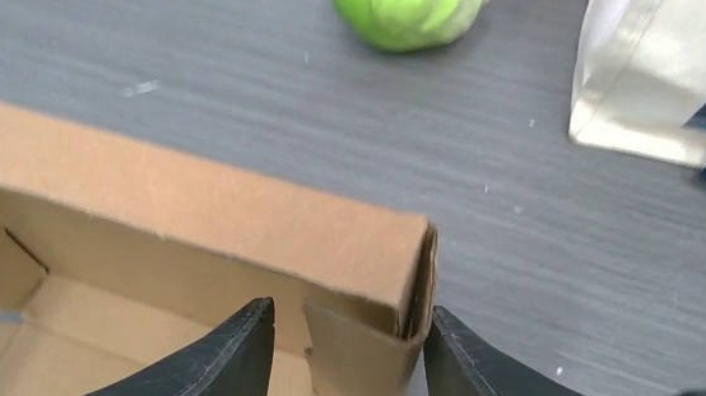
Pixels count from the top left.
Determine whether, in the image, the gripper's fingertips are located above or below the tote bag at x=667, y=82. below
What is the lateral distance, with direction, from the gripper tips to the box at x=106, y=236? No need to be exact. left by 97 mm
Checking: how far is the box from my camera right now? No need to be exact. 198 mm
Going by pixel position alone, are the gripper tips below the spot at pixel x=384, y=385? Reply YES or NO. NO
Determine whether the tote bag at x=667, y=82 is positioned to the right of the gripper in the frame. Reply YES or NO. YES
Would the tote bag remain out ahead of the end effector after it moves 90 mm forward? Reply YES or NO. YES
